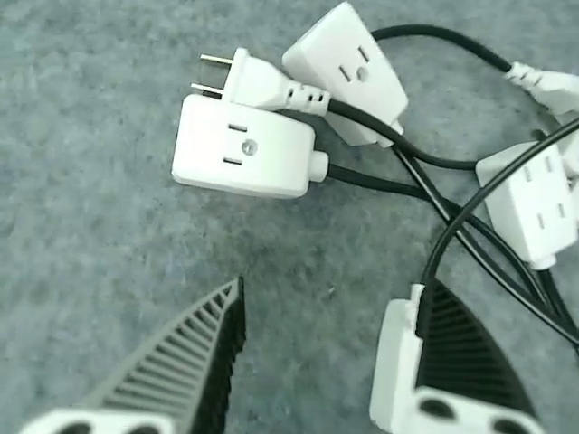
> The spot at x=196, y=296 further away than the spot at x=406, y=50?
no
> distance from camera to the spot at x=137, y=42? Use a full sentence.
The estimated depth of the spot at x=137, y=42 from the camera is 16.0 cm.
> How much deeper does the spot at x=439, y=43 sit in the image than the spot at x=113, y=418? Use a full sentence.
The camera's distance to the spot at x=439, y=43 is greater than its distance to the spot at x=113, y=418 by 13.0 cm.
> Which is at less depth: the spot at x=410, y=163 or the spot at x=574, y=32? Use a full sentence.
Of the two, the spot at x=410, y=163 and the spot at x=574, y=32, the one nearest the camera is the spot at x=410, y=163.
> Roughly how far is the spot at x=439, y=43 from the spot at x=137, y=42 in the actual scene? Use a full sentence.
The estimated distance from the spot at x=137, y=42 to the spot at x=439, y=43 is 14.0 cm.
> Work out how far the spot at x=406, y=50 is from the spot at x=113, y=418. Use a full sentence.
A straight line from the spot at x=406, y=50 to the spot at x=113, y=418 would be 19.0 cm long.
> I'm wondering how far the spot at x=196, y=296 is from the spot at x=410, y=163. Reply in plain English.
Straight-line distance, the spot at x=410, y=163 to the spot at x=196, y=296: 10.5 cm.
